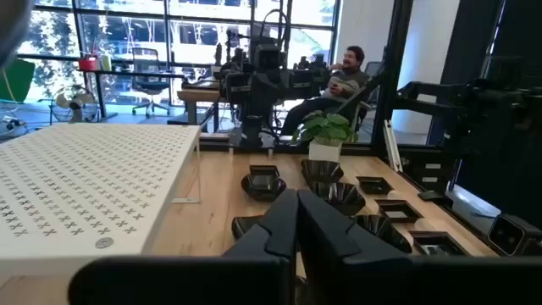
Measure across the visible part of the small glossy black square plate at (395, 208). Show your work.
True span ≈ 6.5 cm
Opposite edges: (379, 211), (417, 211)
Span in pixels = 417 − 379 = 38 px
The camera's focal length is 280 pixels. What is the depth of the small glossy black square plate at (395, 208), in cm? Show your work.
Distance from the camera = focal length × true span / span in pixels = 280 × 6.5 / 38 = 47.9 cm
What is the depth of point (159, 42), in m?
4.109
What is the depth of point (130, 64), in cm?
413.9
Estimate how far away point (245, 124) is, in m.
0.742
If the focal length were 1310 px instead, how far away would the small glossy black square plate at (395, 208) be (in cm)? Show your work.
Distance from the camera = focal length × true span / span in pixels = 1310 × 6.5 / 38 = 224.1 cm
